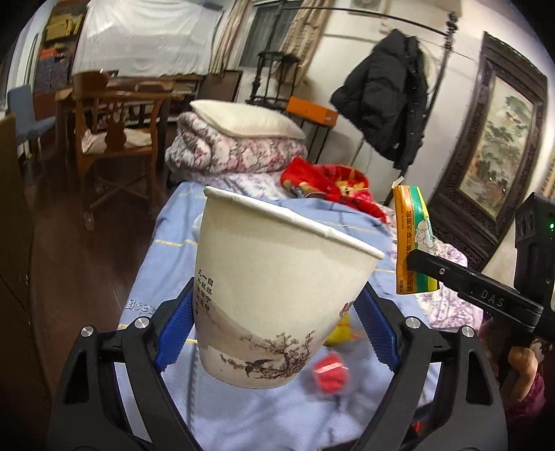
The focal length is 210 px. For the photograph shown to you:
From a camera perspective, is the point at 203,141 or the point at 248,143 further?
the point at 248,143

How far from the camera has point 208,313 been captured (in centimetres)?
8.1

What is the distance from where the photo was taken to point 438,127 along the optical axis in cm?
107.2

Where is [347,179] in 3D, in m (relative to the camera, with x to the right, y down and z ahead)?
(0.376, -0.229, 1.108)

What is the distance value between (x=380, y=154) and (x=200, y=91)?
2807 mm

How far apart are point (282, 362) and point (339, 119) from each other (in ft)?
5.862

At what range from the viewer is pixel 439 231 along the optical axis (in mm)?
1052

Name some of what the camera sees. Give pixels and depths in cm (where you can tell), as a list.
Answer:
- yellow tuft (342, 331): 23.3 cm
- paper cup (278, 298): 7.2 cm
- bed (243, 416)

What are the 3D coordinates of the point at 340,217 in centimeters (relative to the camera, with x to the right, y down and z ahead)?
(16.1, -1.3, 54.4)

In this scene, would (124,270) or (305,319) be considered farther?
(124,270)

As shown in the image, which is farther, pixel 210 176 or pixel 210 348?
pixel 210 176

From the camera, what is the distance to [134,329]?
0.062 m

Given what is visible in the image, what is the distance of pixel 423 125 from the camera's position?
96.4 cm

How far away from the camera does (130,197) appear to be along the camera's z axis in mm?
1107

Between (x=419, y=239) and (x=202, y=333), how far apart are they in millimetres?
187

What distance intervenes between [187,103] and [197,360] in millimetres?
3311

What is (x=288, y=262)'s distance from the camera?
0.069 meters

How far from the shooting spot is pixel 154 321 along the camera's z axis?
0.071m
